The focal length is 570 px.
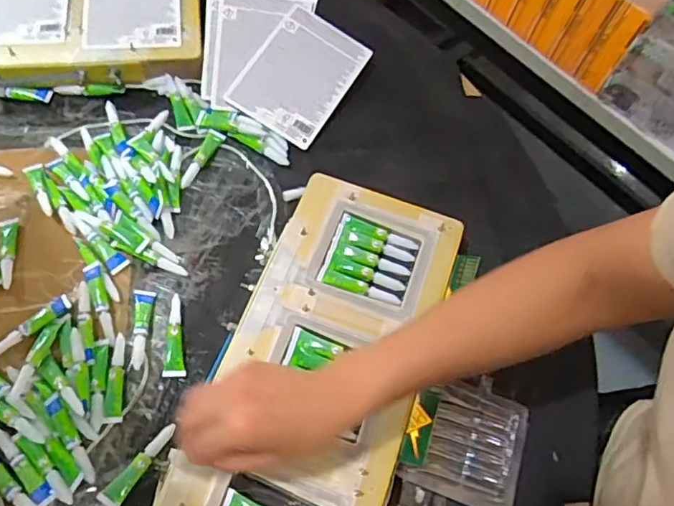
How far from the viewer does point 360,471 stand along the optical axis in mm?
465

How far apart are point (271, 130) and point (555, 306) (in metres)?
0.383

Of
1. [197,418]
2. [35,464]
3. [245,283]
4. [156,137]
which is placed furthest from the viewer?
[156,137]

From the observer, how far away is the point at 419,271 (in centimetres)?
56.6

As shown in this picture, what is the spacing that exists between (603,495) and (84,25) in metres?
0.730

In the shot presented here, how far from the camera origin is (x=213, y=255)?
58.9 cm

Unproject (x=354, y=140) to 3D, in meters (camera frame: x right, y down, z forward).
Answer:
(0.020, -0.133, 0.680)

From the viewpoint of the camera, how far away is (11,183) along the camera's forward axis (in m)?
0.596

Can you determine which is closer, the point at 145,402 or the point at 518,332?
the point at 518,332

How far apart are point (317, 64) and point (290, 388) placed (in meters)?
0.435

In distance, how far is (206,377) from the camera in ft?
1.672

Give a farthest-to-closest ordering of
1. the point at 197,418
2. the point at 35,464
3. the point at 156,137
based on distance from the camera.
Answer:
1. the point at 156,137
2. the point at 35,464
3. the point at 197,418

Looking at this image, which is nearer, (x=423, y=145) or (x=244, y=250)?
(x=244, y=250)

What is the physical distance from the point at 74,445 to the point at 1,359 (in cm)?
11.1

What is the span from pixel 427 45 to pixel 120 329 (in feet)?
1.755

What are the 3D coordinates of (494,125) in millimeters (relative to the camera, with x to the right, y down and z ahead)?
(194, -157, 718)

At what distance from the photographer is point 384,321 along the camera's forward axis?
0.530 metres

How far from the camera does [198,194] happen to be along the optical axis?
0.623m

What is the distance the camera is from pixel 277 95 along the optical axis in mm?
668

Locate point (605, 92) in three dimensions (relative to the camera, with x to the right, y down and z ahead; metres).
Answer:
(0.332, -0.198, 0.728)

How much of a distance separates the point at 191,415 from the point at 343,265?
219mm

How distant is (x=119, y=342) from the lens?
1.712ft

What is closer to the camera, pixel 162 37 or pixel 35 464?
pixel 35 464
